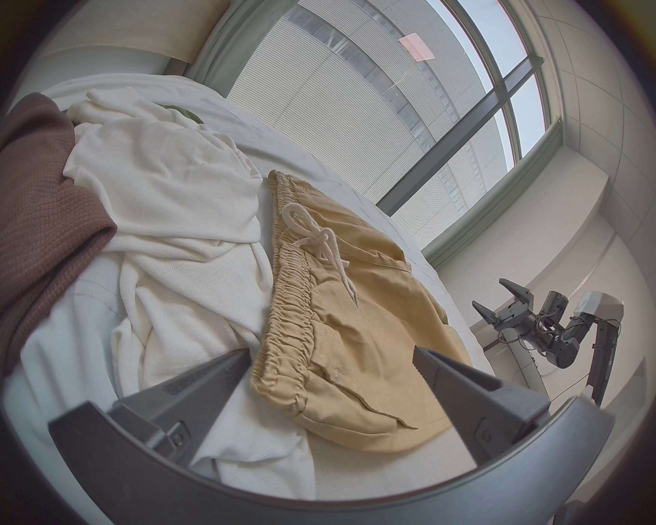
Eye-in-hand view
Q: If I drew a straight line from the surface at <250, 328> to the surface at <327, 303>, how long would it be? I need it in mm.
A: 76
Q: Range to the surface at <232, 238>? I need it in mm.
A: 100
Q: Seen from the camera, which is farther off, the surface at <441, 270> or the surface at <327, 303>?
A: surface at <441, 270>
